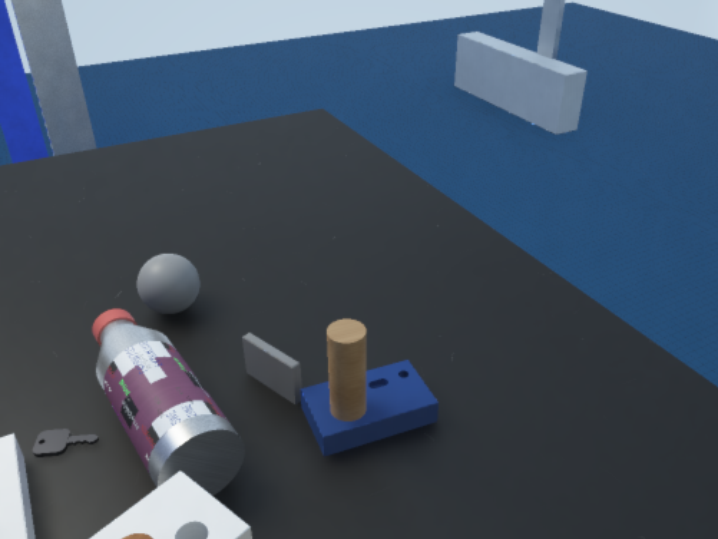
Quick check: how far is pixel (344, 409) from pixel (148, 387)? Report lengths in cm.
12.2 cm

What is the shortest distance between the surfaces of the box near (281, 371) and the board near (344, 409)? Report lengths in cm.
0.4 cm

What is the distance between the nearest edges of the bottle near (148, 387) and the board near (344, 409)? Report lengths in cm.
4.9 cm

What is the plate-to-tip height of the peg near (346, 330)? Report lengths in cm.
6.5 cm

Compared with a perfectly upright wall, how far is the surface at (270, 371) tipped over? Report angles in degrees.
0 deg

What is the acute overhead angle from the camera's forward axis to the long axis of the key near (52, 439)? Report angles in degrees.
85 deg

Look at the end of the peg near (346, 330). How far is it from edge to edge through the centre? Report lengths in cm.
2.4 cm

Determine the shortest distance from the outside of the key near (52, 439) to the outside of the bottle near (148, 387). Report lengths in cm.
2.0 cm

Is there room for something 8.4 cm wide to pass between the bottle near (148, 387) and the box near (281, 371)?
no

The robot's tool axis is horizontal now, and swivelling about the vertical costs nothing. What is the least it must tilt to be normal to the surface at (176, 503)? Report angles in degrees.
90 deg

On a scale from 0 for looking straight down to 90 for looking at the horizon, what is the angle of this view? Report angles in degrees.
57 deg

